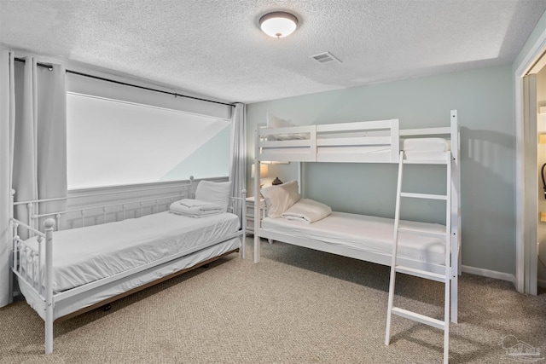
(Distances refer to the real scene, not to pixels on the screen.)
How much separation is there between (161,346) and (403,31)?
3.11 metres

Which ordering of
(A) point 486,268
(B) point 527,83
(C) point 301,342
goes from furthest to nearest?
(A) point 486,268 → (B) point 527,83 → (C) point 301,342

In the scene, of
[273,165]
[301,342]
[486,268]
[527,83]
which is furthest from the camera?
[273,165]

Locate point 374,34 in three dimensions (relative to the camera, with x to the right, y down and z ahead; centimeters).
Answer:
(86, -125, 246)

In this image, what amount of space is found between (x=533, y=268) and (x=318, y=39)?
3.05 metres

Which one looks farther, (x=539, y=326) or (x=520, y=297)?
(x=520, y=297)

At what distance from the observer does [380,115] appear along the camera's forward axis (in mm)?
4023

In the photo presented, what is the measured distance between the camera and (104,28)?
7.64ft

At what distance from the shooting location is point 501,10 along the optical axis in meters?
2.06

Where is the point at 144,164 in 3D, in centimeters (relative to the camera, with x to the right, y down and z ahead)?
(-187, -26, 423)

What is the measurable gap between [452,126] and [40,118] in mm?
3966

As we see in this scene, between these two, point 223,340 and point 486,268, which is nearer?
point 223,340

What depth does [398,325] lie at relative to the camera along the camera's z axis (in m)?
2.41

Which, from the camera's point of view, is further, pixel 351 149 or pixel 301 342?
pixel 351 149

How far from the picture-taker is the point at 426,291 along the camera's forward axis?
3004mm

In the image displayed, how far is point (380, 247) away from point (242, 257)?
6.33 feet

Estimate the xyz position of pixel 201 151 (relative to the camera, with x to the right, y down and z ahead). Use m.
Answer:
(-1.27, -0.55, 5.18)

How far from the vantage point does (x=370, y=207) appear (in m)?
4.15

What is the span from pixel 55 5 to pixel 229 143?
3.65m

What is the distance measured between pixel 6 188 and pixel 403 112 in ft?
14.6

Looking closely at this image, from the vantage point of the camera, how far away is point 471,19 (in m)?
2.20

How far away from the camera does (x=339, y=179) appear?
442 cm

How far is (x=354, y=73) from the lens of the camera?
140 inches
